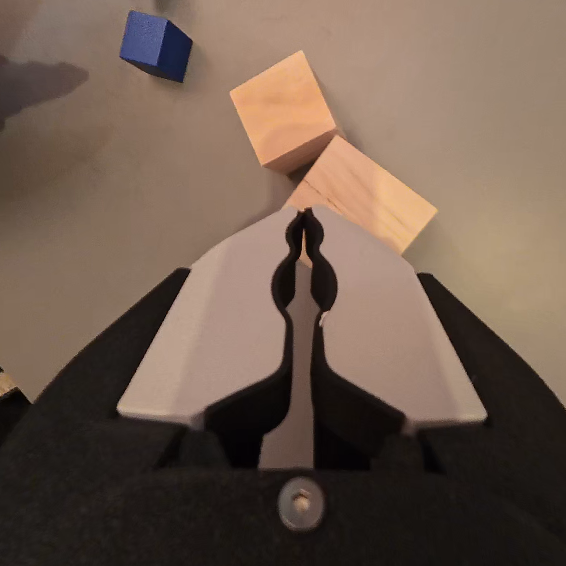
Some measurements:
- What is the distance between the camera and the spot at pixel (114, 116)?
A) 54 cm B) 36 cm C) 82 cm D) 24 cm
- D
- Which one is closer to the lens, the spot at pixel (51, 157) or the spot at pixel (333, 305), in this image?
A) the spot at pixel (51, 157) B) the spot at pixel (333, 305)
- B
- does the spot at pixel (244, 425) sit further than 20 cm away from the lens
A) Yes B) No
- B
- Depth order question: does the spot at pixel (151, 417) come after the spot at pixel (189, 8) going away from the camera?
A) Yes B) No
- B
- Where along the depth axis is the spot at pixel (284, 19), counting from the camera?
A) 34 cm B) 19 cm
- B
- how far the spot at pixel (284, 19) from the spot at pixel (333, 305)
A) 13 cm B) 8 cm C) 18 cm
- C
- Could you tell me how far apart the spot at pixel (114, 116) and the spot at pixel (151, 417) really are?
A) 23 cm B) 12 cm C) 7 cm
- A
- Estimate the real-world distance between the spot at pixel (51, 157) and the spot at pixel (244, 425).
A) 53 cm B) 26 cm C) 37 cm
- B
